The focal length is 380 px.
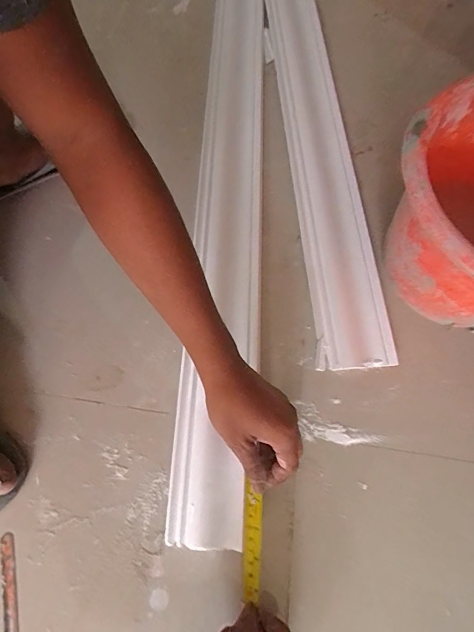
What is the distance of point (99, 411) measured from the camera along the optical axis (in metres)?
0.45

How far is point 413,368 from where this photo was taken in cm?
49.1

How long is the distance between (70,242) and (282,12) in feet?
2.09

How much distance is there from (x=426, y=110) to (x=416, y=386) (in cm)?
31.8

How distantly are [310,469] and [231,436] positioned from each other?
123 mm

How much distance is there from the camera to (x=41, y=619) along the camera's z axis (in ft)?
1.26

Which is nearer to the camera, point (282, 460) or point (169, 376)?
point (282, 460)

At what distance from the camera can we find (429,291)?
1.470 ft

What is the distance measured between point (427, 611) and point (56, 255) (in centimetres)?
59.2

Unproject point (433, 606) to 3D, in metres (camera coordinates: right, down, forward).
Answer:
(0.198, 0.292, 0.419)

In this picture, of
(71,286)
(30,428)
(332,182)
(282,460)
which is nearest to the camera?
(282,460)

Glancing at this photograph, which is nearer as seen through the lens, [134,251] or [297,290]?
[134,251]

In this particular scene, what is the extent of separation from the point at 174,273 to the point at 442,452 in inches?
14.77

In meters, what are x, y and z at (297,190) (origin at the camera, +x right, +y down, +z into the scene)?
(0.092, -0.194, 0.565)

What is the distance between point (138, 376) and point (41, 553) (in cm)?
19.6

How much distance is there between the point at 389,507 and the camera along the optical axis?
0.44 m

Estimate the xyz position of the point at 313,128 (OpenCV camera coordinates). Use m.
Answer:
(0.127, -0.313, 0.602)

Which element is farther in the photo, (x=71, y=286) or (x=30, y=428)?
(x=71, y=286)

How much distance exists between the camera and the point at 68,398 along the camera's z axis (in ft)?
1.47

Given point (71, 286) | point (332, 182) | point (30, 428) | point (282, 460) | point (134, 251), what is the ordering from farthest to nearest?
point (332, 182) > point (71, 286) > point (30, 428) > point (282, 460) > point (134, 251)

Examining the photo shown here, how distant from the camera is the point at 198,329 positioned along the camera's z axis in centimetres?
35.2

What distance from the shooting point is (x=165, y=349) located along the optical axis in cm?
47.3

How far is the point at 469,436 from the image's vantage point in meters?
0.47
